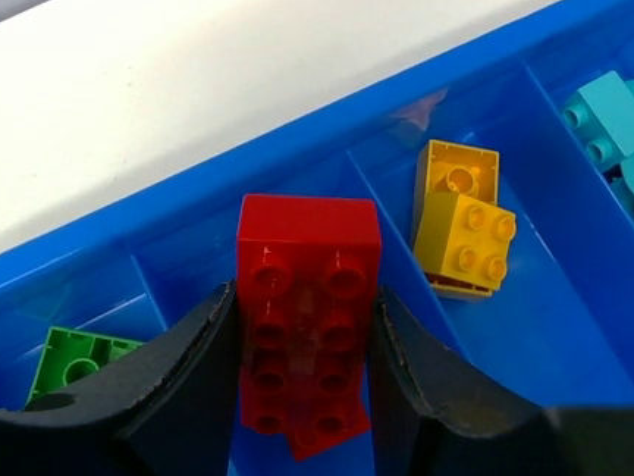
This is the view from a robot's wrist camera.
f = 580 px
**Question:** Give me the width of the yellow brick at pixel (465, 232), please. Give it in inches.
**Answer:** 1.4in

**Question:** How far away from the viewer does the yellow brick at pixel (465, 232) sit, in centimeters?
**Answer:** 21.5cm

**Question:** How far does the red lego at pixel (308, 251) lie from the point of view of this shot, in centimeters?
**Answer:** 12.7cm

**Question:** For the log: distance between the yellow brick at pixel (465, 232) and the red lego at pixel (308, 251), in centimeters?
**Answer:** 10.4cm

